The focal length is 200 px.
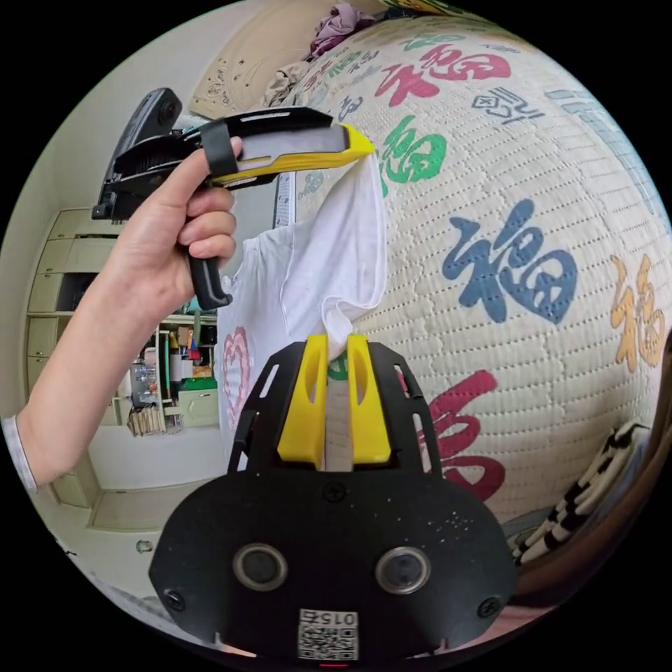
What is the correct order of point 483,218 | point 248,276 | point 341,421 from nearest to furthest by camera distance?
point 483,218 → point 341,421 → point 248,276

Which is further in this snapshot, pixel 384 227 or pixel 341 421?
pixel 341 421

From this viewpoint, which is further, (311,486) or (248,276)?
(248,276)

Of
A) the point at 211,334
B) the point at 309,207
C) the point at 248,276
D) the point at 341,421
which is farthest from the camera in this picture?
the point at 211,334

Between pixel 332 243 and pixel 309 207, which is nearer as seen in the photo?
pixel 332 243

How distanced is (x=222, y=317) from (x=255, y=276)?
0.384 meters

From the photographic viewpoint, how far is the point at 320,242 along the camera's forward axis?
0.256 meters

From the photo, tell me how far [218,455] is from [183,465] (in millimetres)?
734

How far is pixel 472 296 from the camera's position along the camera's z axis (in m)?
0.136

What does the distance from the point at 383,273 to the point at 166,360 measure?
3.166m

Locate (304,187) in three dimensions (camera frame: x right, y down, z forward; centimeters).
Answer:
(-7.1, -32.6, 34.2)

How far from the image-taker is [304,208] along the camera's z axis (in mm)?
339

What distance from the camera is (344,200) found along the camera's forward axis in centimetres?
22.2

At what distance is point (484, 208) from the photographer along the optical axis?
0.394 feet

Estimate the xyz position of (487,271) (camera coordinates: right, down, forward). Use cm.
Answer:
(12.0, -5.5, 12.5)

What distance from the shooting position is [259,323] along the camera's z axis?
1.390ft

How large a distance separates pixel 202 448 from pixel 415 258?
4.138 meters

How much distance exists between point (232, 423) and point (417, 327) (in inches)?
27.73

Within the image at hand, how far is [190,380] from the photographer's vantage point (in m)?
2.533

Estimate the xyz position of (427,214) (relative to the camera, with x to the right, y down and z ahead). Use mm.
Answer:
(89, -125, 160)

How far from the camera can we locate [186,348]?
8.605 feet

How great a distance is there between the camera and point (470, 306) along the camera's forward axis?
137 millimetres

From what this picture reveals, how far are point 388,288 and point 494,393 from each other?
142mm
